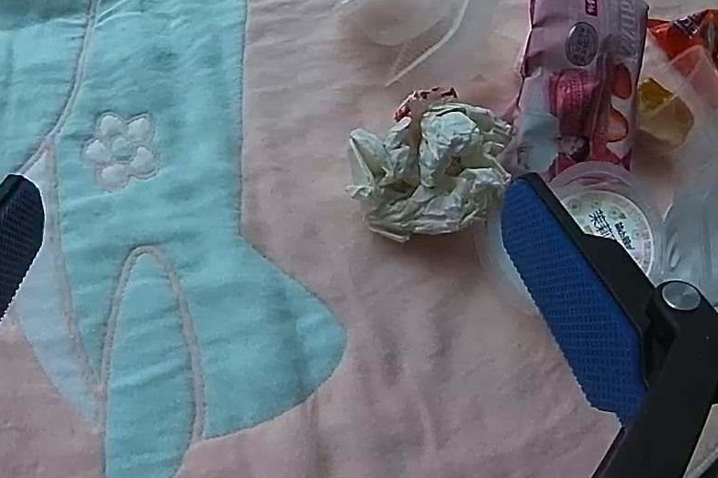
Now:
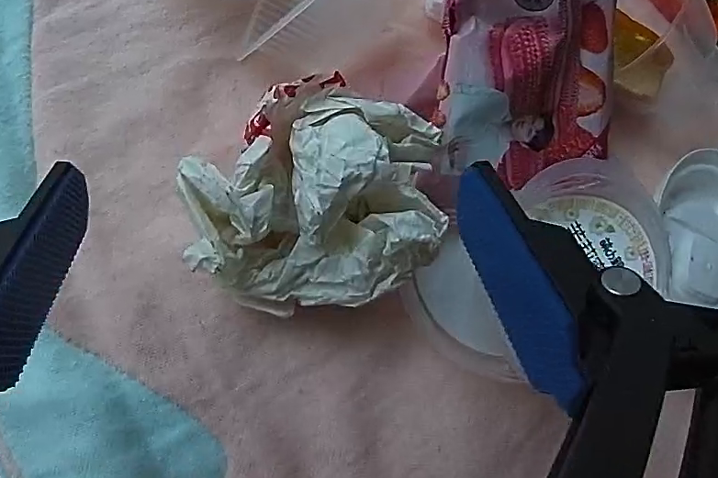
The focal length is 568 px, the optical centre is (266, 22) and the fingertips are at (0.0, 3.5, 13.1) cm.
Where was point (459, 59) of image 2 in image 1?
[529, 92]
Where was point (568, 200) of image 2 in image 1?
[594, 193]
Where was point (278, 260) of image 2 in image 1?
[404, 199]
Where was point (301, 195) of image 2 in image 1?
[425, 152]
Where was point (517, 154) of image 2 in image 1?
[562, 161]
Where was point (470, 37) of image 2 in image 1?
[537, 79]
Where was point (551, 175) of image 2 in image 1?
[582, 169]
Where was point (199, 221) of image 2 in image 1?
[360, 167]
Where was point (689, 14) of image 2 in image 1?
[706, 84]
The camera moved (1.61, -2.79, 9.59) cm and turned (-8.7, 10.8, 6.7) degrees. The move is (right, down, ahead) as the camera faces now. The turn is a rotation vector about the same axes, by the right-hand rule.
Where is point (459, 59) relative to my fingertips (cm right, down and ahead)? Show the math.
In image 1: (529, 92)
Lens distortion: large, but it mostly cancels out here
With the camera's turn undone = (529, 92) rotated by (8.7, -10.8, -6.7) degrees = (408, -19)
Parallax in y = -19 - 59 = -78 px
Pixels from centre = -19 - 22 = -41 px
Depth = (focal length × move down - pixels from centre × move ahead) / parallax = (568 × (-2.79) - (-41) × 9.59) / (-78) = (-1584.72 - (-393.19)) / (-78) = -1191.53 / (-78) = 15.3 cm
Right of the camera ≈ 5.4 cm
Down from the camera ≈ 1.0 cm
Offset = (right, down, depth) - fingertips = (5.4, 1.0, 15.3) - (0.0, 3.5, 13.1) = (5.4, -2.5, 2.2) cm
Between the fingers? no
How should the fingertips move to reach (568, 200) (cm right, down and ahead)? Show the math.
In image 1: (594, 193)
Lens distortion: large, but it mostly cancels out here
With the camera's turn undone = (594, 193) rotated by (8.7, -10.8, -6.7) degrees = (468, 63)
Parallax in y = 63 - 200 = -137 px
Pixels from centre = 63 - 22 = 41 px
Depth = (focal length × move down - pixels from centre × move ahead) / parallax = (568 × (-2.79) - 41 × 9.59) / (-137) = (-1584.72 - 393.19) / (-137) = -1977.91 / (-137) = 14.4 cm
Right of the camera ≈ 8.9 cm
Down from the camera ≈ 5.3 cm
Offset = (right, down, depth) - fingertips = (8.9, 5.3, 14.4) - (0.0, 3.5, 13.1) = (8.9, 1.8, 1.3) cm
Between the fingers? no
